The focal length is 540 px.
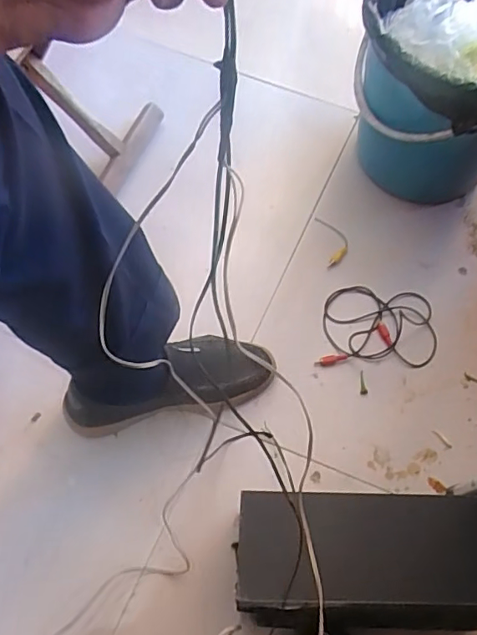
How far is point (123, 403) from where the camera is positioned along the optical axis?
63.5 cm

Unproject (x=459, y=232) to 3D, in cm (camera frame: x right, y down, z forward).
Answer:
(32.9, -12.6, 79.3)

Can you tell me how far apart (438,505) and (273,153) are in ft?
1.936

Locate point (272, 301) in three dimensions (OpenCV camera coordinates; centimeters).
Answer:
(4.9, -2.2, 76.2)

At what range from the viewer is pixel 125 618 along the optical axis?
1.975 feet

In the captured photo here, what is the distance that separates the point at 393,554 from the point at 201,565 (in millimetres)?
237

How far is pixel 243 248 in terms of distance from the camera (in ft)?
2.676

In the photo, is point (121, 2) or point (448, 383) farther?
point (448, 383)

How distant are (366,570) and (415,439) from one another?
0.216 m

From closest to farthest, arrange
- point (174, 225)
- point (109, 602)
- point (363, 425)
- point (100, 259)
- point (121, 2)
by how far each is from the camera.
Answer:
point (121, 2)
point (100, 259)
point (109, 602)
point (363, 425)
point (174, 225)

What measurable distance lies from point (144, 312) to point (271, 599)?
31.0cm

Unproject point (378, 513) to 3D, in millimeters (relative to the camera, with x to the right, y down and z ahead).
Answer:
(146, 204, 536)

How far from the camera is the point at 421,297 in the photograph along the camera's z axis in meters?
0.758

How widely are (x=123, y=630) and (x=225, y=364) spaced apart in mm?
328

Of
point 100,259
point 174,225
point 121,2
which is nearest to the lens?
point 121,2

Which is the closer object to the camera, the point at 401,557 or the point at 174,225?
the point at 401,557

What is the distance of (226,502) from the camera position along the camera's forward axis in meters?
0.670

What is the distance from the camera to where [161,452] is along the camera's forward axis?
691mm

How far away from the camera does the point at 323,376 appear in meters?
0.724

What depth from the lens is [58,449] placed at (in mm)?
699

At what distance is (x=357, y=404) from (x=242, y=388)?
0.515 ft

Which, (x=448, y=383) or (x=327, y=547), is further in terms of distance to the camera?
(x=448, y=383)

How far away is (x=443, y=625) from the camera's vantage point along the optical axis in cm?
50.4
